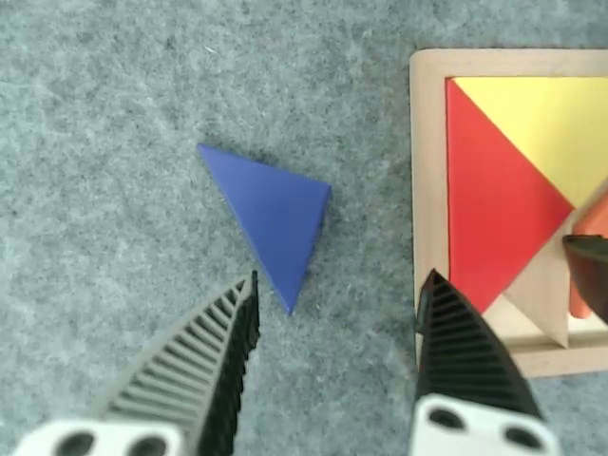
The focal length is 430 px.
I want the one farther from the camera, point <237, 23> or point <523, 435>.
point <237, 23>
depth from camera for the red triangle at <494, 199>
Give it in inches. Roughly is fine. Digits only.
6
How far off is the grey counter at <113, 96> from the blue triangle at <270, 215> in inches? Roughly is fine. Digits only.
3
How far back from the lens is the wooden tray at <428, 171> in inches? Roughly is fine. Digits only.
6
